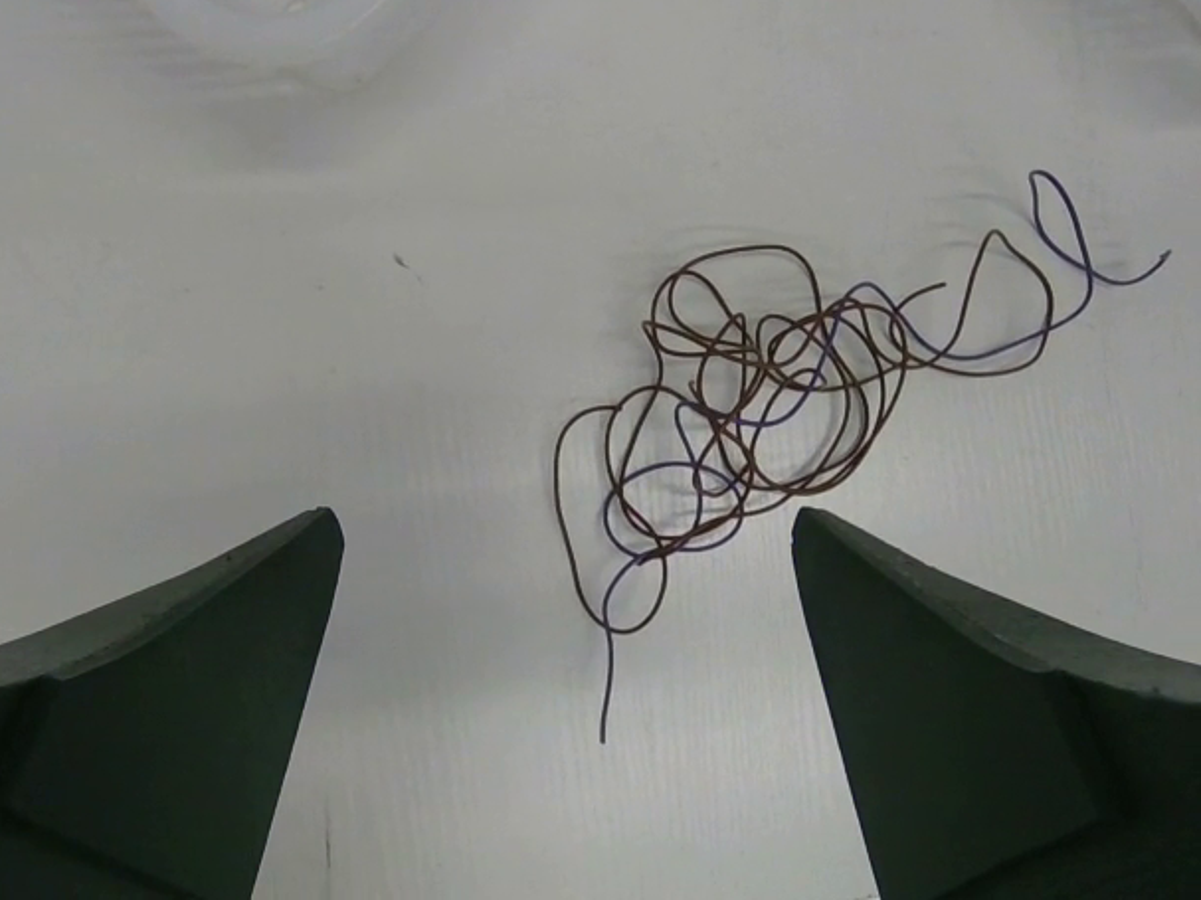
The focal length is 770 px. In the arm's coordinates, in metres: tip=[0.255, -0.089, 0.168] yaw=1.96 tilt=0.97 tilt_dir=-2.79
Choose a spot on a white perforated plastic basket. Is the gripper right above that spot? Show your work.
White perforated plastic basket: at (327, 14)
Spot straight below the gripper: (518, 523)
Offset right in the image ≈ -0.079 m
Offset up in the image ≈ 0.208 m
Image right, in the arm's axes = (cos(yaw), sin(yaw)) = (cos(1.96), sin(1.96)) = (-0.379, 0.925)
Image up, in the arm's axes = (-sin(yaw), cos(yaw)) = (-0.925, -0.379)
Move = offset right × image right + offset up × image up = -0.079 × (-0.379, 0.925) + 0.208 × (-0.925, -0.379) = (-0.162, -0.152) m
Goal = tip + move = (0.255, -0.089) + (-0.162, -0.152) = (0.093, -0.241) m
Length of the move = √((-0.162)² + (-0.152)²) = 0.222 m
Lined up (within 0.02 m)? 0.222 ≥ 0.02, so no
